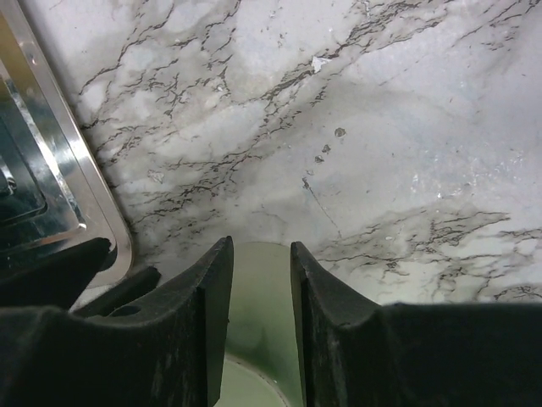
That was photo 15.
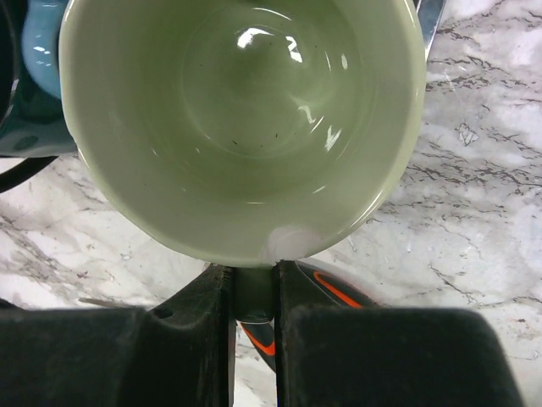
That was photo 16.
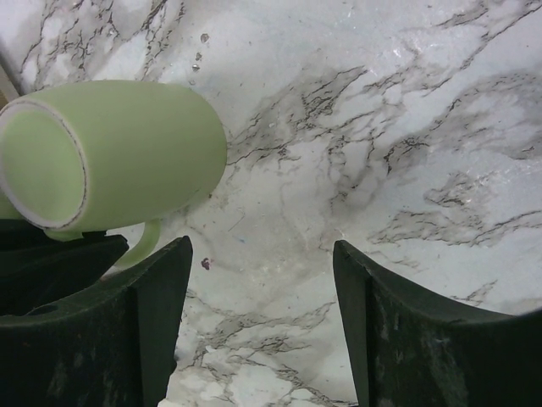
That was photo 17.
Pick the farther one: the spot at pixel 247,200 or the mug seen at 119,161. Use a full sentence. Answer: From the camera's viewpoint, the farther of the spot at pixel 247,200 and the mug seen at 119,161 is the spot at pixel 247,200.
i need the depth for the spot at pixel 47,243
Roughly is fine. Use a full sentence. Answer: From the viewpoint of this photo, the spot at pixel 47,243 is 17 centimeters away.
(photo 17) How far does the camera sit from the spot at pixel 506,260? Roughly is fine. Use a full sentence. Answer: The estimated depth of the spot at pixel 506,260 from the camera is 18 centimeters.
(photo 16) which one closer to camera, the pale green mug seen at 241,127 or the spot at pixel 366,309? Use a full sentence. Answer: The pale green mug seen at 241,127 and the spot at pixel 366,309 differ in depth, and the closer of them is the spot at pixel 366,309.
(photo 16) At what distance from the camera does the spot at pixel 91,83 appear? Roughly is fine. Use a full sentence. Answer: The distance from the camera to the spot at pixel 91,83 is 9 centimeters.
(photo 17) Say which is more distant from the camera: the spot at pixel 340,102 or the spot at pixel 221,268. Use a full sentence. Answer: Ranking the spot at pixel 340,102 and the spot at pixel 221,268 by depth, the farther comes out as the spot at pixel 221,268.
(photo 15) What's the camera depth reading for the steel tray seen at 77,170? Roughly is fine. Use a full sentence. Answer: Judging by eye, the steel tray seen at 77,170 is 23 centimeters from the camera.
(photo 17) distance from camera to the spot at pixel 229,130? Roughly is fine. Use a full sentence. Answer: Relative to the camera, the spot at pixel 229,130 sits at a depth of 22 centimeters.
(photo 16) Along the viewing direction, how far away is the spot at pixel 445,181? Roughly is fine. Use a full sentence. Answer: From the lens, the spot at pixel 445,181 is about 18 centimeters away.
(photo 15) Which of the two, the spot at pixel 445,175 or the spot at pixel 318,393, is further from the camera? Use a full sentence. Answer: As for the spot at pixel 445,175 and the spot at pixel 318,393, the farther away is the spot at pixel 445,175.
